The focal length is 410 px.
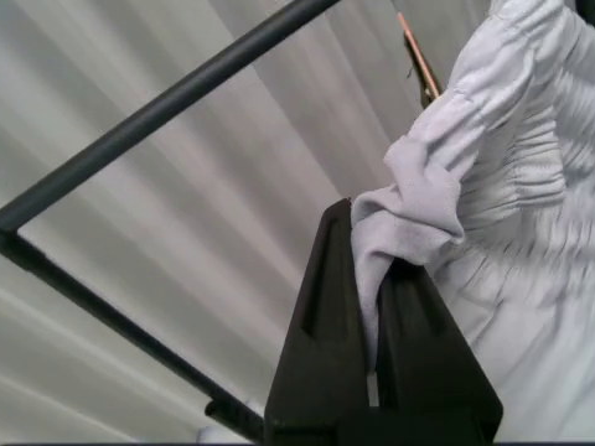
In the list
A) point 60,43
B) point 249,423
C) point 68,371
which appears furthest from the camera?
point 68,371

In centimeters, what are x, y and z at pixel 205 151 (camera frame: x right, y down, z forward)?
(-23.1, -18.1, 103.3)

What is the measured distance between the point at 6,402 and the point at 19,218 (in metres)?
1.06

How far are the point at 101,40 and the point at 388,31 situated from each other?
67.9cm

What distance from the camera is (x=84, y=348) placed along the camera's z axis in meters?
1.21

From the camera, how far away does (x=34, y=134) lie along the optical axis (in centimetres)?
89.0

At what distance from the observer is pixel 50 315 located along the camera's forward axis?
112.1cm

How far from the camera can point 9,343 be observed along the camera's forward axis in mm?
1103

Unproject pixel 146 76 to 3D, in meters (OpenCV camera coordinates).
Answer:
(-0.331, -0.326, 0.907)

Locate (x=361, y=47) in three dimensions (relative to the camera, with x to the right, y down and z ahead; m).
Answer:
(0.169, -0.460, 1.040)

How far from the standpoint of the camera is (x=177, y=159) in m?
1.03

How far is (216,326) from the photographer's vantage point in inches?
51.69

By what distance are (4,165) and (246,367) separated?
3.062 feet

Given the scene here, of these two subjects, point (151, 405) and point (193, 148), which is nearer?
point (193, 148)

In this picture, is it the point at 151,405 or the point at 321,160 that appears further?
the point at 151,405

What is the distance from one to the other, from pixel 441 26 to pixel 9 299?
134.7cm

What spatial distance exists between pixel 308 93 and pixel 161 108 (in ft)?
2.36

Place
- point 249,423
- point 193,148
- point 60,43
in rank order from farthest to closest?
point 193,148
point 60,43
point 249,423

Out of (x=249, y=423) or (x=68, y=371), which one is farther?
(x=68, y=371)

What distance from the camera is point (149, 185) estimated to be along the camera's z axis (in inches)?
40.69

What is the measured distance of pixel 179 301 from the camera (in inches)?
48.69

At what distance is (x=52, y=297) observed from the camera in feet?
3.57

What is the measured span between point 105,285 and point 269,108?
644mm
